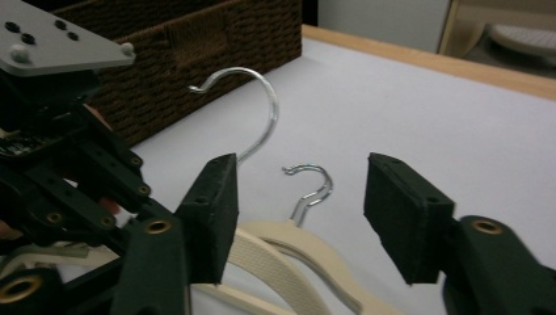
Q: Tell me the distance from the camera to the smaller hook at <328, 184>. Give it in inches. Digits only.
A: 11
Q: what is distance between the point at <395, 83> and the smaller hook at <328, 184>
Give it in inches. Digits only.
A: 8
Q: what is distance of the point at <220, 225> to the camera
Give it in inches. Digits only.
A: 3
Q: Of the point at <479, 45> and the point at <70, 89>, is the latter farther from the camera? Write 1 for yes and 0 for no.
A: 0
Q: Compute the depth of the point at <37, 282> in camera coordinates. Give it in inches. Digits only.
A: 2
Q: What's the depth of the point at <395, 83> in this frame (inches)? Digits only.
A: 16
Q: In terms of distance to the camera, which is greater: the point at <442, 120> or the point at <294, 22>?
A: point at <294, 22>
